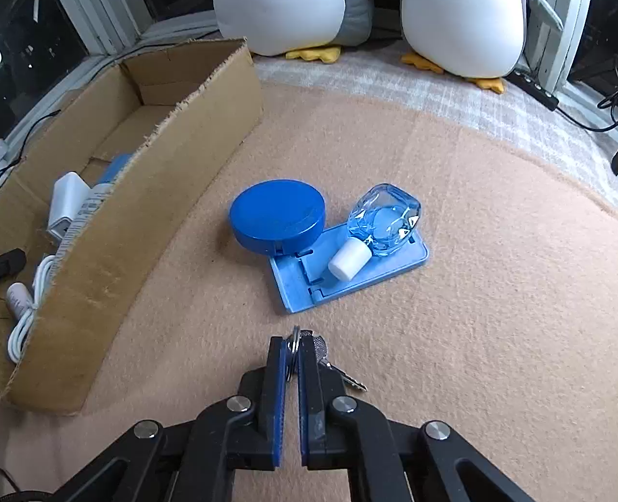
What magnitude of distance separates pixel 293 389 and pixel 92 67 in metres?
0.666

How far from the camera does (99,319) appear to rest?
122 mm

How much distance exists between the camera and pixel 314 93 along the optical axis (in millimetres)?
221

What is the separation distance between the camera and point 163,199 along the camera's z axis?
143 mm

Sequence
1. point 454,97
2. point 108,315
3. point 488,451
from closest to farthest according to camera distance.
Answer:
point 488,451 → point 108,315 → point 454,97

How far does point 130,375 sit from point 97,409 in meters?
0.034

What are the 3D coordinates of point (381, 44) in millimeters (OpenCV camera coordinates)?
(84, -233, 271)

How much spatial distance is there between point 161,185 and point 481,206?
18.0 cm

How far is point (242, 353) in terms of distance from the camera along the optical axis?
0.436 ft

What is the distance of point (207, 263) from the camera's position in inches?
6.20

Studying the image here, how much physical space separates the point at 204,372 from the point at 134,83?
281mm

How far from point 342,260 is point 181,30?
52.7 centimetres

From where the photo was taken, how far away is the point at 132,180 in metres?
0.116

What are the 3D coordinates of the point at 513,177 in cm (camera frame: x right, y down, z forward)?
(14.1, -5.2, 16.6)

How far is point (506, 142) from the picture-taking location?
7.12 inches

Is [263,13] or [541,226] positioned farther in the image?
[263,13]

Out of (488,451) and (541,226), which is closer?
(488,451)

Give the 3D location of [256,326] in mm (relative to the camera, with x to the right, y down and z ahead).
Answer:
(-25, 36, 139)

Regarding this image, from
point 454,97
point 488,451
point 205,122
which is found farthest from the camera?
point 454,97

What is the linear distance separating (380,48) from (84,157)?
32.2 cm

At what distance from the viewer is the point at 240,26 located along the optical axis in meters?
0.237

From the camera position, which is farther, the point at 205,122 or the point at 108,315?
the point at 205,122

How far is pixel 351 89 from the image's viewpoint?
0.739 ft
